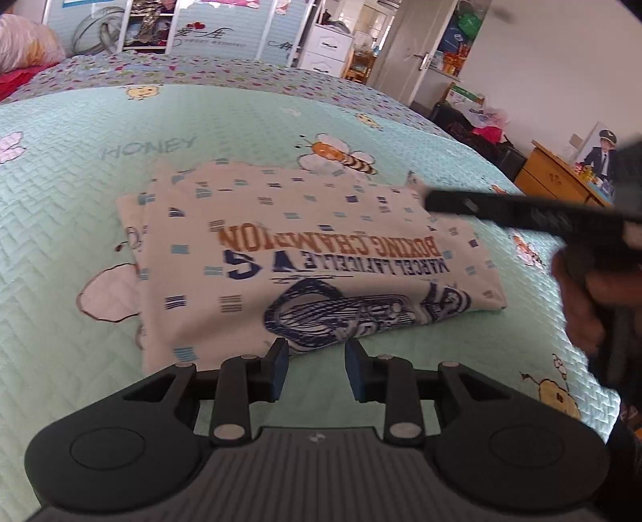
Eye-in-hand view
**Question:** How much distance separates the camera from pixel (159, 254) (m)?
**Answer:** ~0.189 metres

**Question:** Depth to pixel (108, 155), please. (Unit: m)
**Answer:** ~0.278 metres

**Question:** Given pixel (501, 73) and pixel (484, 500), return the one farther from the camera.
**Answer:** pixel (501, 73)

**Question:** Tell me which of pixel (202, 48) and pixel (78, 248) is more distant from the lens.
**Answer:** pixel (202, 48)

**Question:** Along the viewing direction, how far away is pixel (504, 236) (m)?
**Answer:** ~0.462 metres

